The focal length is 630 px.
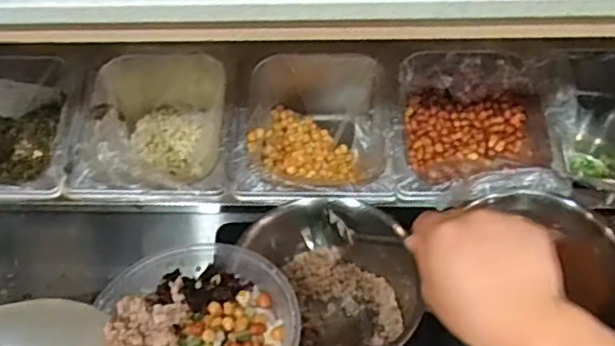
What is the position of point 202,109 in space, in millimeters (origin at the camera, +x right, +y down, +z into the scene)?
(-124, -75, 739)

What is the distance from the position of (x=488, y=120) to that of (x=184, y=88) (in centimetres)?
33.6

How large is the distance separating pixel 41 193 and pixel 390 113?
352mm

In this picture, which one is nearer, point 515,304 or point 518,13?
point 518,13

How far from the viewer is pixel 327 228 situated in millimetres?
559

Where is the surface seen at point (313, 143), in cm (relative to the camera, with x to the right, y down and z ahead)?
(0.7, -3.3, 70.1)

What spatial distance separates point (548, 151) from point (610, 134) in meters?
0.128

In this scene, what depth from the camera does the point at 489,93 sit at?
653 mm

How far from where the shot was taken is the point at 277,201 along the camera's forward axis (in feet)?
1.948

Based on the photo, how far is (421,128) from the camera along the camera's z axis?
2.145 feet

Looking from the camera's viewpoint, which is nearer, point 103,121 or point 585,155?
point 103,121

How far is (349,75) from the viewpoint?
26.57 inches

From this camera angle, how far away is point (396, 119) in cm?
62.2

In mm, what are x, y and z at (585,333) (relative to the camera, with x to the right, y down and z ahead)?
(144, 83, 330)

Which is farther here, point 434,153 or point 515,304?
point 434,153

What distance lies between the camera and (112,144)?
24.67 inches

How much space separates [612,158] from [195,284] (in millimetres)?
544

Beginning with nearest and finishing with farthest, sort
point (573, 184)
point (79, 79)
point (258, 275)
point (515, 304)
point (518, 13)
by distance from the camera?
point (518, 13) < point (515, 304) < point (258, 275) < point (573, 184) < point (79, 79)

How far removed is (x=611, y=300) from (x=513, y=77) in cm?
22.7

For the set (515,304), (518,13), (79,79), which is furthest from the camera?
(79,79)

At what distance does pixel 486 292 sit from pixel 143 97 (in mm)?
491

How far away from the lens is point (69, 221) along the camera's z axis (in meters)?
0.747

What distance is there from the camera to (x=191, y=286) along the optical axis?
1.466 feet
